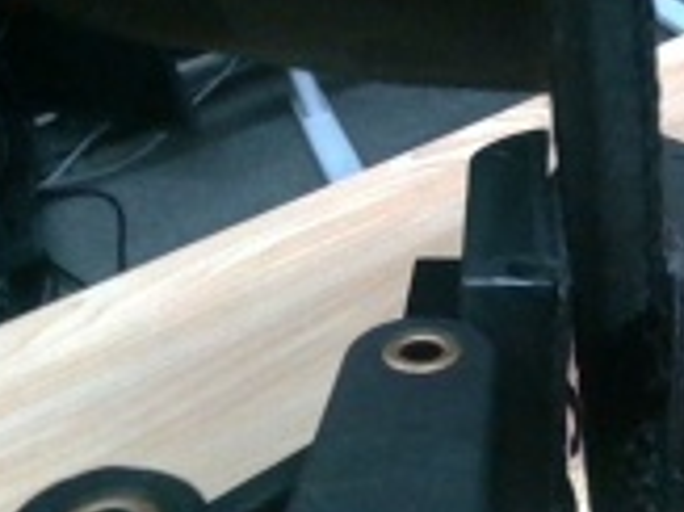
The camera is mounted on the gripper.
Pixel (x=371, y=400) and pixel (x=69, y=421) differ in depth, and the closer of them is pixel (x=371, y=400).
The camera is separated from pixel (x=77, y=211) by 74.8 in.
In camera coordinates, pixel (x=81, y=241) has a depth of 71.2 in.
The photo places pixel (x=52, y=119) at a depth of 86.8 in.
